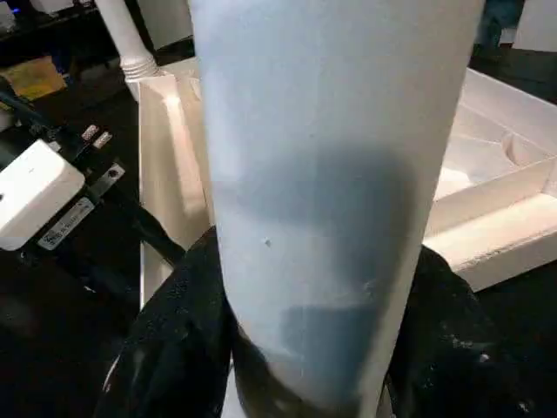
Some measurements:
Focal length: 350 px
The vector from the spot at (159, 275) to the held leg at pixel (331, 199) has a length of 207 millimeters.
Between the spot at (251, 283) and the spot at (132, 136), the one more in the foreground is the spot at (251, 283).
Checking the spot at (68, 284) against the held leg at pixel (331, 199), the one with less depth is the held leg at pixel (331, 199).
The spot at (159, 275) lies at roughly 231 millimeters from the camera.
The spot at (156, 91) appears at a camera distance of 484 millimeters.
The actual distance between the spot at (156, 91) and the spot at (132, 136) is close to 72 millimeters.
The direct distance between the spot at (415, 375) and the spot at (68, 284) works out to 298 millimeters.
